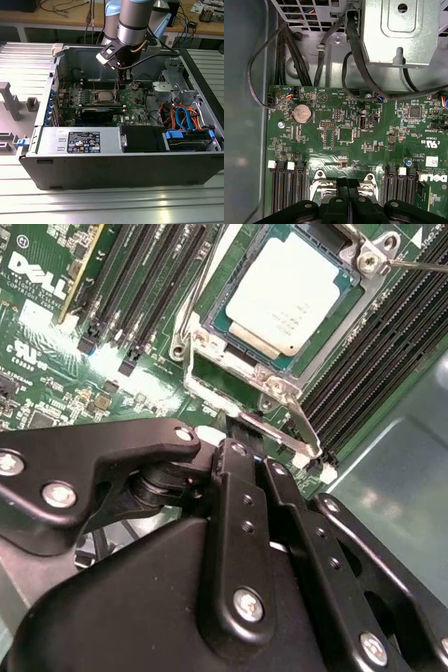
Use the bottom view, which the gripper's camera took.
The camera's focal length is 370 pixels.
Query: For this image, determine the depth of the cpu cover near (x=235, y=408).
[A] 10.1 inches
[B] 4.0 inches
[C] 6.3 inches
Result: C
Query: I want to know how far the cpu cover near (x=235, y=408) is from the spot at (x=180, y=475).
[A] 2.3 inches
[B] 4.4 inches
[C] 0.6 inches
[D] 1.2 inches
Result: A
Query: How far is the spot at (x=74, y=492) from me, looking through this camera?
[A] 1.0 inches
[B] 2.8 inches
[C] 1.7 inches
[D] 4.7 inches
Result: B
